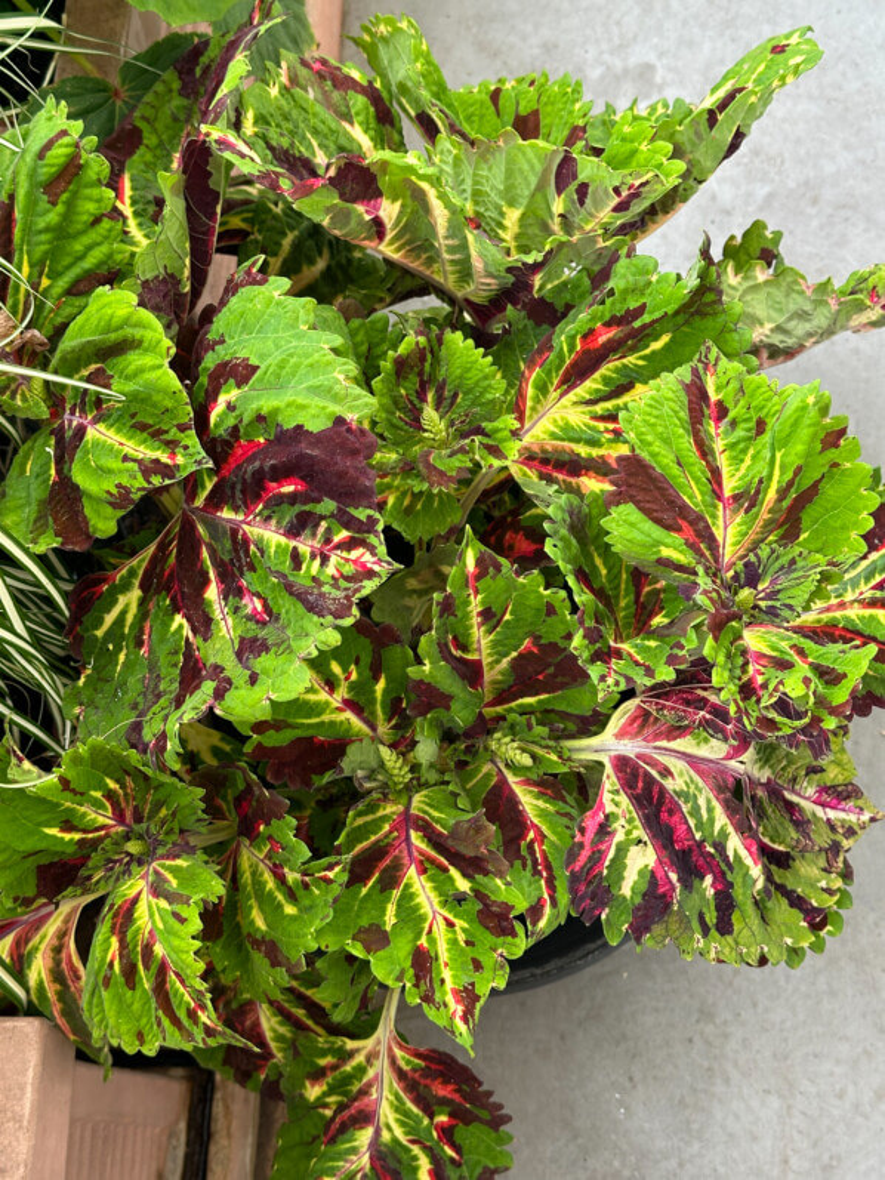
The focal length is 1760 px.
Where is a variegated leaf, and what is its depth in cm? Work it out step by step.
Position in the image: (233, 588)
Edge pixels: (88, 733), (372, 440)
Span in pixels = sqrt((372 - 88)**2 + (733 - 440)**2) = 408 px
Real span ~ 15.0 cm
Distance from the camera = focal length * real span / span in pixels = 1760 * 15.0 / 408 = 64.7 cm
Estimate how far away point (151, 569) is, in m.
0.701
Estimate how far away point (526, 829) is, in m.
0.728
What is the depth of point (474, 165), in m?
0.696
